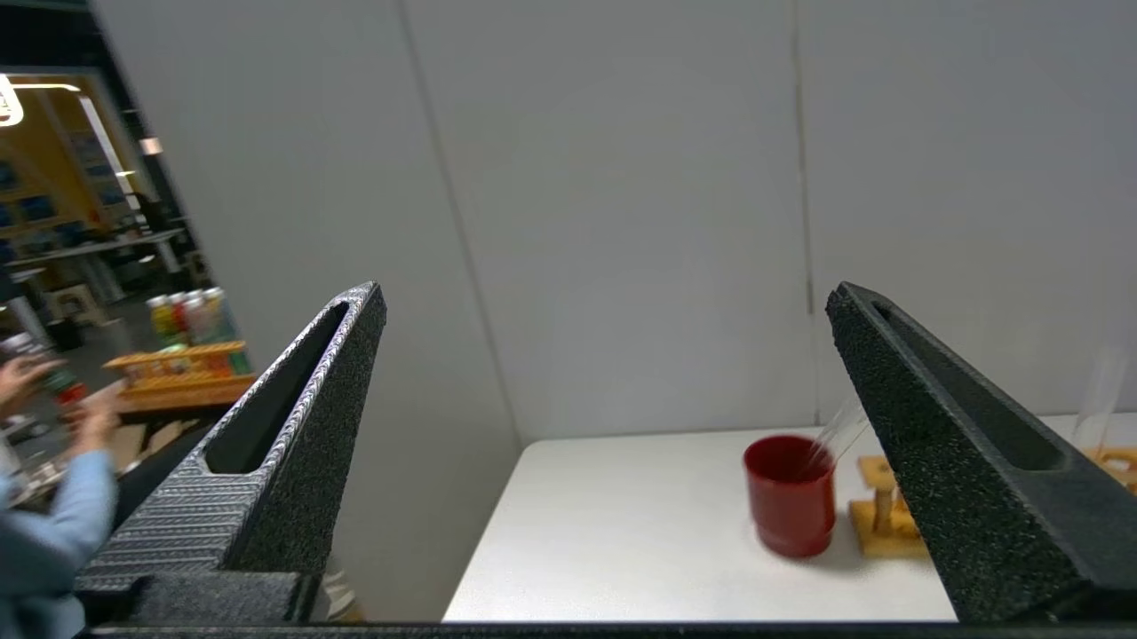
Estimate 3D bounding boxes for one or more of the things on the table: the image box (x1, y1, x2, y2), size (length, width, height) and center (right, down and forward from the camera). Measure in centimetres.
1. red cup: [743, 435, 835, 557], [8.2, 8.1, 8.1], [21.4, 16.7, 54.6] cm

